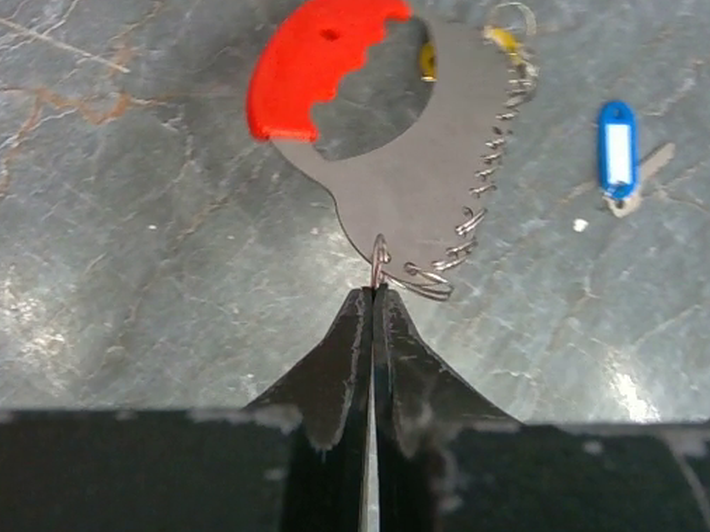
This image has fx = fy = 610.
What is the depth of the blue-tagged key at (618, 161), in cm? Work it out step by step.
True size ≈ 4.9 cm
Endpoints: (616, 101), (620, 199)
Size in the image = √((620 - 616)² + (199 - 101)²) = 98 px
Depth = focal length · true size / size in the image = 610 · 4.9 / 98 = 30.5 cm
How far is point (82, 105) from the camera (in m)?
0.213
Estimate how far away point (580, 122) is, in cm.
29.7
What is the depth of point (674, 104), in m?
0.320
